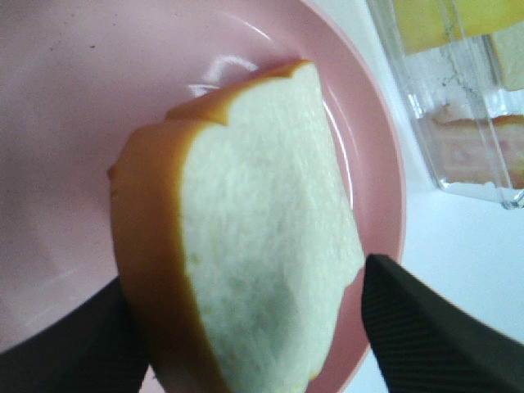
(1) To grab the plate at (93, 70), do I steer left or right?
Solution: Left
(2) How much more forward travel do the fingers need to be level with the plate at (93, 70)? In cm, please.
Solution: About 6 cm
